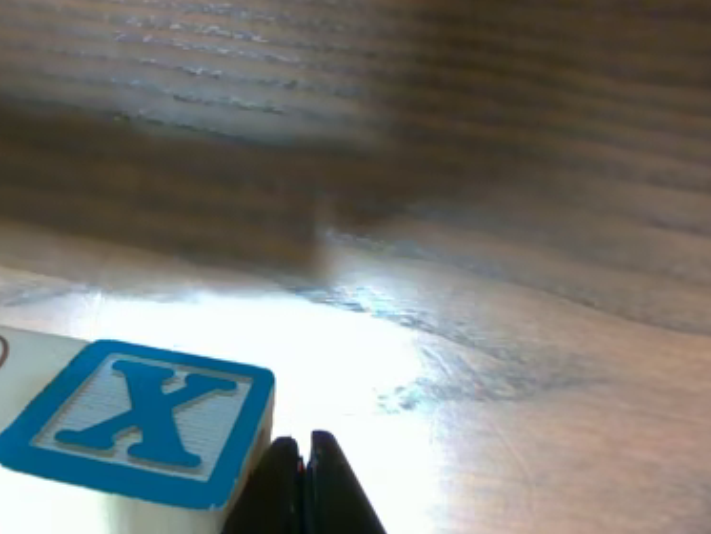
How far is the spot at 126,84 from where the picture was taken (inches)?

roughly 4.7 inches

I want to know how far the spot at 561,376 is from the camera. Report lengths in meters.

roughly 0.136 meters

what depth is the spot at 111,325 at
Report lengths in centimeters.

roughly 13.9 centimeters

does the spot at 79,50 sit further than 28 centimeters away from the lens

no

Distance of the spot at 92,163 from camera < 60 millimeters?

no

